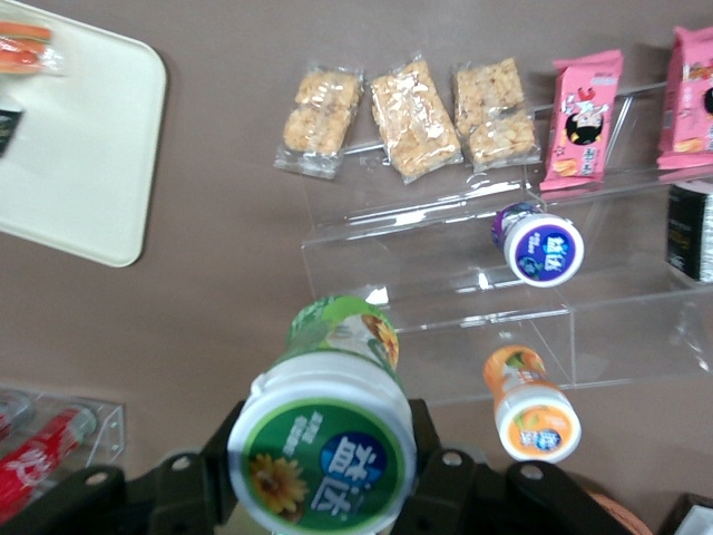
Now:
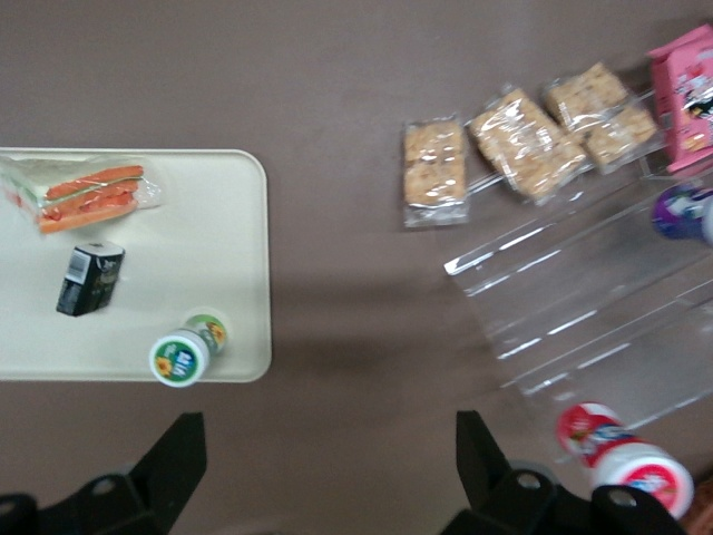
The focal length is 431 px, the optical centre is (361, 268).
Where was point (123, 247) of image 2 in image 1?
[23, 107]
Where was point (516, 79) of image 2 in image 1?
[433, 51]
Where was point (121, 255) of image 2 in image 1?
[20, 114]
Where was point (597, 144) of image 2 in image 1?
[476, 140]
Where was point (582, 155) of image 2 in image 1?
[453, 146]
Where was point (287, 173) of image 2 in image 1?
[189, 81]
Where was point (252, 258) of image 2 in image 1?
[141, 153]
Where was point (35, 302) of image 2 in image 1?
out of view
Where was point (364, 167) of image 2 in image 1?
[263, 97]
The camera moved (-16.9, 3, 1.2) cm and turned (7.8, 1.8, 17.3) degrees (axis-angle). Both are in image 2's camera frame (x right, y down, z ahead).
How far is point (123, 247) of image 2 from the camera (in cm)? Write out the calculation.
Match in image 1: (23, 107)
Lens distortion: small
Corrected for the turn = (23, 107) rotated by (-7.8, -1.8, -17.3) degrees = (-15, 275)
Parallax in x = -15 - 123 = -138 px
Pixels from centre = -15 - 361 = -376 px
Depth = (focal length × move right - pixels from centre × move ahead) / parallax = (431 × (-16.9) - (-376) × 1.2) / (-138) = (-7283.9 - (-451.2)) / (-138) = -6832.7 / (-138) = 49.5 cm
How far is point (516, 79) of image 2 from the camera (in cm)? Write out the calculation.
Match in image 1: (433, 51)
Lens distortion: small
Corrected for the turn = (433, 51) rotated by (-7.8, -1.8, -17.3) degrees = (360, 111)
Parallax in x = 360 - 516 = -156 px
Pixels from centre = 360 - 361 = -1 px
Depth = (focal length × move right - pixels from centre × move ahead) / parallax = (431 × (-16.9) - (-1) × 1.2) / (-156) = (-7283.9 - (-1.2)) / (-156) = -7282.7 / (-156) = 46.7 cm
